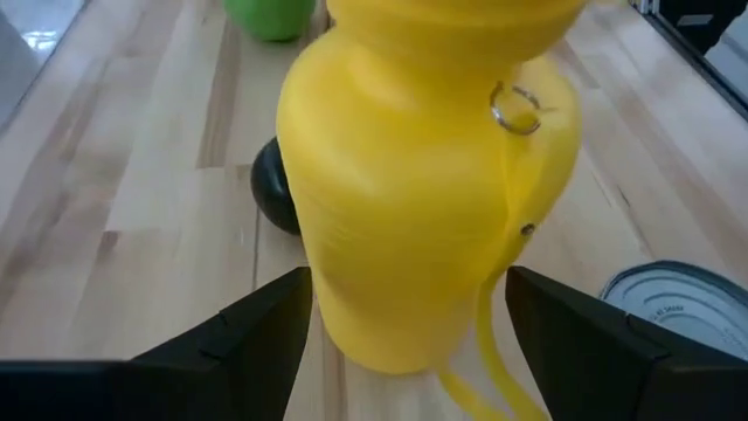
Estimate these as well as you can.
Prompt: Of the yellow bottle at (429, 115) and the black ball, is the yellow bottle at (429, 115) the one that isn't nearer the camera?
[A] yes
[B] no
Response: [B]

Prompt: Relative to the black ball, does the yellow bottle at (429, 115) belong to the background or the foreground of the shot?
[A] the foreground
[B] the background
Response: [A]

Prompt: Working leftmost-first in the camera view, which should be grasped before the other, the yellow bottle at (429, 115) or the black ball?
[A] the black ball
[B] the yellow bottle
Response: [A]

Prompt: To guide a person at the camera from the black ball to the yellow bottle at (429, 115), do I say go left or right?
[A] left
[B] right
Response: [B]

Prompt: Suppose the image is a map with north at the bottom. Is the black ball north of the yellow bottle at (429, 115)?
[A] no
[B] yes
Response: [B]

